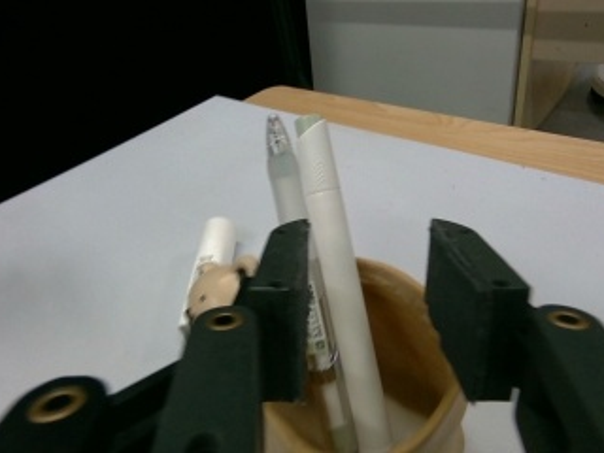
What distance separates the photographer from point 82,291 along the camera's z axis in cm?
29.8

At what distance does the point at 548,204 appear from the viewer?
10.39 inches

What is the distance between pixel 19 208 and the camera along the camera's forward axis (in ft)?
1.374

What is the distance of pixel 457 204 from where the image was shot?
28.4 cm

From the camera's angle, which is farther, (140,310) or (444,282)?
(140,310)

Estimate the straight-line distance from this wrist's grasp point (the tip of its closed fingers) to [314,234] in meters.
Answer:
0.034

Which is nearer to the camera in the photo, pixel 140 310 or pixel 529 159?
pixel 140 310

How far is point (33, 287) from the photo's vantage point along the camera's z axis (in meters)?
0.313

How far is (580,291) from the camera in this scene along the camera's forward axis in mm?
208

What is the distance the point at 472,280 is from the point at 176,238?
0.281m

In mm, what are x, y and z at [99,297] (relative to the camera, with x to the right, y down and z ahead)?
(-137, 48, 290)

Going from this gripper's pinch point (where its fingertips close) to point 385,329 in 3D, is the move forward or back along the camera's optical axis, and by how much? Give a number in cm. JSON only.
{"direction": "forward", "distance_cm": 4.8}

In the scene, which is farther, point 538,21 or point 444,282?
point 538,21

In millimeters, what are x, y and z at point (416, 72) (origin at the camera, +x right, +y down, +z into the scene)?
(410, -551, 1437)

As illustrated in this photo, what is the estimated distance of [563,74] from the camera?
1559 millimetres

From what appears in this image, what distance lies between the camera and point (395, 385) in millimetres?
174

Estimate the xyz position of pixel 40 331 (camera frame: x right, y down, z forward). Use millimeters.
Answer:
(-167, 67, 276)

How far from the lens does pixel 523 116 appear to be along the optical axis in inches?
52.36

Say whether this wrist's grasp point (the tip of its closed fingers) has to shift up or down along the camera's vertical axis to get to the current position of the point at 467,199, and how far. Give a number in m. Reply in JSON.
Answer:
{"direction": "up", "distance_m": 0.026}

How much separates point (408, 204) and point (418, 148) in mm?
84

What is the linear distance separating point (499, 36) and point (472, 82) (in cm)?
16.3

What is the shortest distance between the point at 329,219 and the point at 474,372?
0.075m

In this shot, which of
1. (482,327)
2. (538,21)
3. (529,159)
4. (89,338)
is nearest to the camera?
(482,327)

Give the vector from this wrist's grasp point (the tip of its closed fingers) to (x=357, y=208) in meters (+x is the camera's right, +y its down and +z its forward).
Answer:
(0.025, -0.020, 0.195)

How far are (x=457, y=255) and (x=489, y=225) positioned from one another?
202 millimetres

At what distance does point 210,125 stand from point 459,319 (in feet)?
1.489

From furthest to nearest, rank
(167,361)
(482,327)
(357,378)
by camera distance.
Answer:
(167,361) → (357,378) → (482,327)
